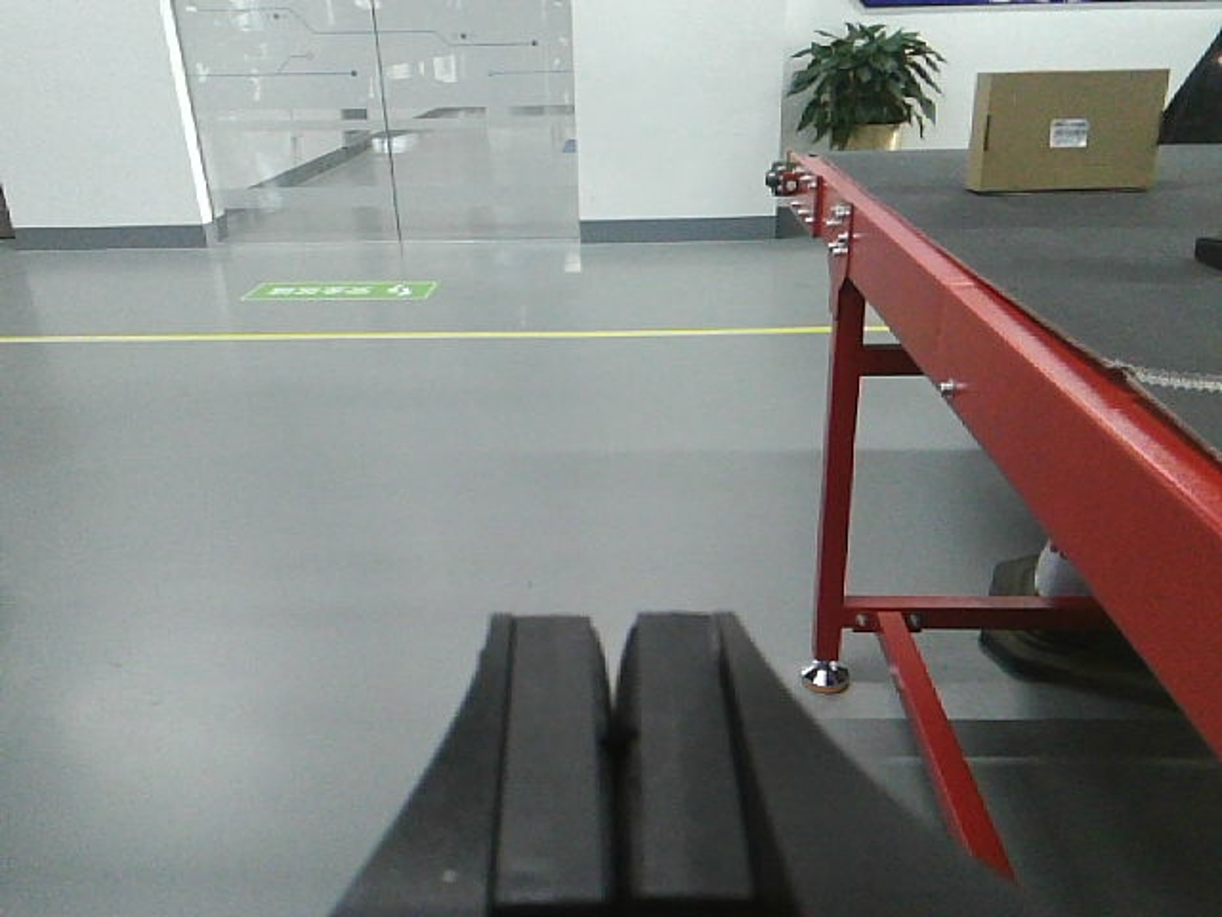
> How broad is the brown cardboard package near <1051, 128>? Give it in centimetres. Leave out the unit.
15.1
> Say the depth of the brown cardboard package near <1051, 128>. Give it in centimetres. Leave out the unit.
128.9
